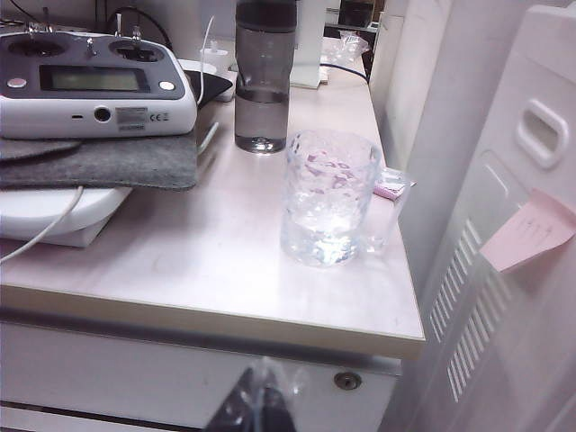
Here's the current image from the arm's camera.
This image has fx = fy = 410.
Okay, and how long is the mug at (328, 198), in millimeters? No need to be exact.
Approximately 118 millimeters.
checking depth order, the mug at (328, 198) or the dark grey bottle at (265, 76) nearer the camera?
That's the mug.
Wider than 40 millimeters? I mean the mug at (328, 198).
Yes
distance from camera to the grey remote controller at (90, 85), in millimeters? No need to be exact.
It's about 355 millimeters away.
